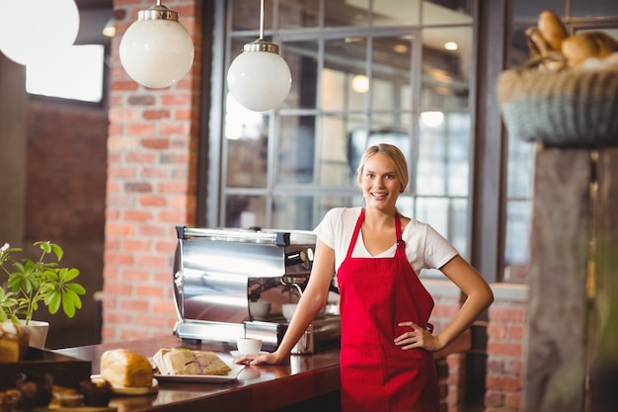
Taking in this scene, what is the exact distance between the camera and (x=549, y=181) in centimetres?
170

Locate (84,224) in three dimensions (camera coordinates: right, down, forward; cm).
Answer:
(-251, 21, 1044)

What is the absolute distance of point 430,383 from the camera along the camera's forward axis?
3.23 m

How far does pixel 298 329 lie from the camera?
3268 millimetres

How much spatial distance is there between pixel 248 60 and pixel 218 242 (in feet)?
2.64

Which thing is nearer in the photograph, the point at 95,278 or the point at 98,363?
the point at 98,363

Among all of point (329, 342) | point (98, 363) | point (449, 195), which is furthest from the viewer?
point (449, 195)

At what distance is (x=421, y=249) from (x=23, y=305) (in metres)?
1.34

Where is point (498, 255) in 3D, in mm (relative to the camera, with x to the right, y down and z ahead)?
(936, 244, 4621)

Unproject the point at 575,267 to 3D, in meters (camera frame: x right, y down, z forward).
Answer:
(0.48, 0.11, 1.67)

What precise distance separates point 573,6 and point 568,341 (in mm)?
3169

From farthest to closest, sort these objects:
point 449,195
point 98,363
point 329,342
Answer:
point 449,195
point 329,342
point 98,363

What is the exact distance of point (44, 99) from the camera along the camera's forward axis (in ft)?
32.7

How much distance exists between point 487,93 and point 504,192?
50 centimetres

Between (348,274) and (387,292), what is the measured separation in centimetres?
15

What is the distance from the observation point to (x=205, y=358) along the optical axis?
2926mm

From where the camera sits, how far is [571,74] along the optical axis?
5.47ft

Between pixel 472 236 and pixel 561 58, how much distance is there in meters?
2.94

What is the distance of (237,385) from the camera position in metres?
2.82

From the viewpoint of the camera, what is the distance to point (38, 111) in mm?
9898

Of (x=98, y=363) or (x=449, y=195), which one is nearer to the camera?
(x=98, y=363)

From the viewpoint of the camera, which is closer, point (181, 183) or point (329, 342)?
point (329, 342)

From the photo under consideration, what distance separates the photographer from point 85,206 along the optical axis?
10453 mm
